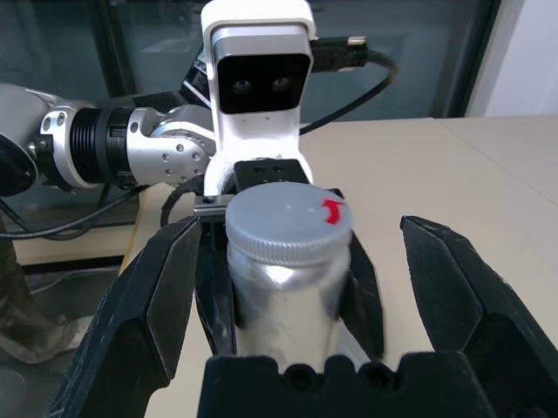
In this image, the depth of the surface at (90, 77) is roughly 1155 mm.
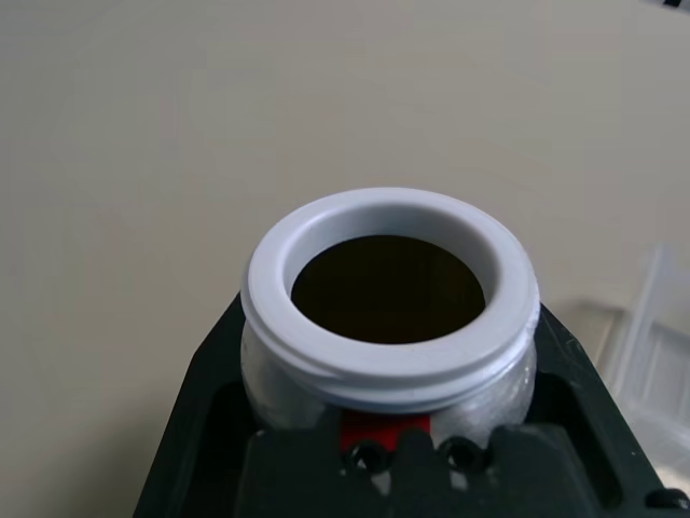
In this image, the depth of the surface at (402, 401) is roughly 63 mm.
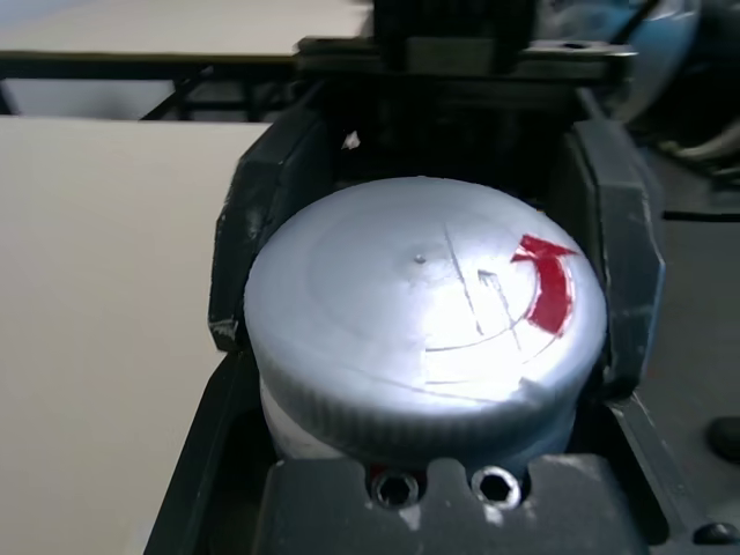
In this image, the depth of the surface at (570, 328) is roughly 70 mm.
